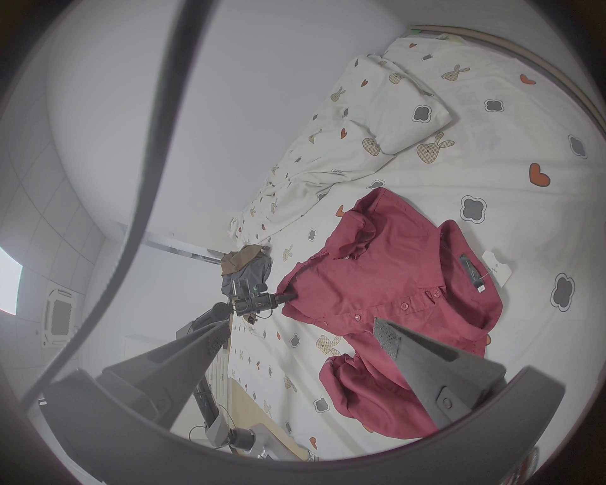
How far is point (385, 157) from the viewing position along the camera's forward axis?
342 mm

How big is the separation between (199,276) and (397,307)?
3.529 metres

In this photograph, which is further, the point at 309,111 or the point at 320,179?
the point at 309,111

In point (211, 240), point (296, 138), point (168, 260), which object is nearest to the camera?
point (296, 138)

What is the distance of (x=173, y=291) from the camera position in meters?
2.546

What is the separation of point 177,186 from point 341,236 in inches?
61.34

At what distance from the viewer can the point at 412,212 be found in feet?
0.902

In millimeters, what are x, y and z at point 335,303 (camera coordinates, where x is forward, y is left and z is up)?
(392, -84, -150)

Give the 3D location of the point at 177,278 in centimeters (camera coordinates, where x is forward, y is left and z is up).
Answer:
(269.6, 245.3, -68.7)

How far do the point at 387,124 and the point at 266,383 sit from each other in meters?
0.988

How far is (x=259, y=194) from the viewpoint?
119.4 centimetres

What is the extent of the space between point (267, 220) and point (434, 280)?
912mm

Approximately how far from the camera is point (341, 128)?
51.0 cm

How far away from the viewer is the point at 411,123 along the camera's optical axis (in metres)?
0.259

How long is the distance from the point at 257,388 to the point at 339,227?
83.3cm

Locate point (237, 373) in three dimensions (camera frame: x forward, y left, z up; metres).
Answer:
(0.877, 0.435, -0.870)

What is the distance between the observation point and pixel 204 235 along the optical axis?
1963 millimetres

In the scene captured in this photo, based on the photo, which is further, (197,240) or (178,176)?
(197,240)

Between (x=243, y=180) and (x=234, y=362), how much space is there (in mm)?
1368

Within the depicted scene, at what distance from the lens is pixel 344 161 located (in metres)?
0.433

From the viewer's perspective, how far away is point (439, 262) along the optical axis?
19.4 centimetres

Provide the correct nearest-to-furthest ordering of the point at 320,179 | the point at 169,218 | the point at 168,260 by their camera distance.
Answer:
the point at 320,179, the point at 169,218, the point at 168,260

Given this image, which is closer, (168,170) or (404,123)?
(404,123)
